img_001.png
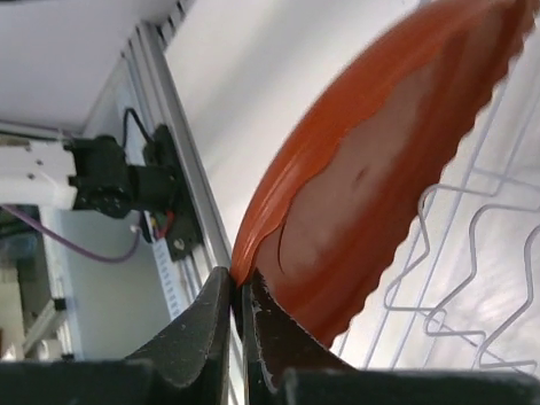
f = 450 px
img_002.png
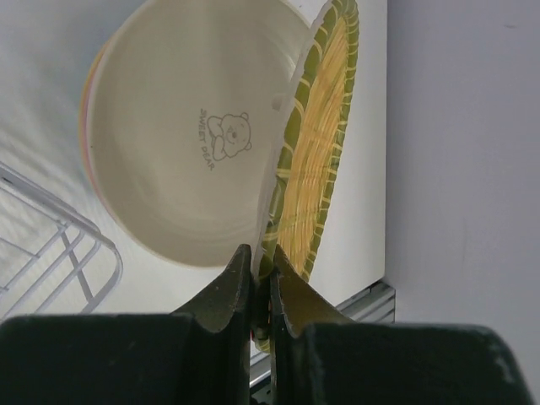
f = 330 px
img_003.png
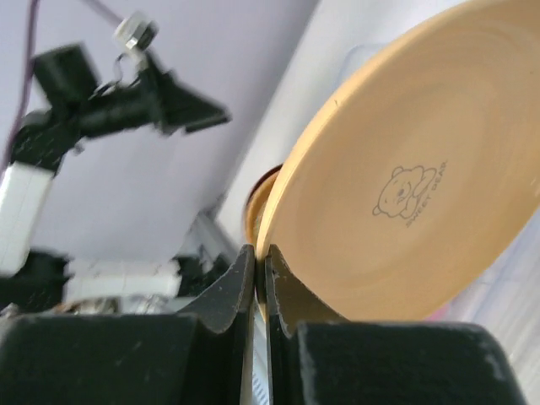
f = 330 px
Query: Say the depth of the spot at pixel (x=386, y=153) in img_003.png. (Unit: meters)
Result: roughly 0.157 m
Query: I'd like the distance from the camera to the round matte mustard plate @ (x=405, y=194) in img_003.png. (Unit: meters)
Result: roughly 0.181 m
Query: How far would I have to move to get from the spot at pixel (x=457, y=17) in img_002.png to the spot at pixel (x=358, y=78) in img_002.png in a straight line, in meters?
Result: roughly 0.111 m
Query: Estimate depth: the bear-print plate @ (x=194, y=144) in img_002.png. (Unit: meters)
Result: roughly 0.237 m
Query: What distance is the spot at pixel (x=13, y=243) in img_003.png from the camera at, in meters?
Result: roughly 0.469 m
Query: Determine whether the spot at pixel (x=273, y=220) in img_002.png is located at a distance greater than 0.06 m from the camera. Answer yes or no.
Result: yes
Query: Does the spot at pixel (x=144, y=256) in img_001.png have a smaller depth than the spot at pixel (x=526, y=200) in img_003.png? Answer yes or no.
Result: no
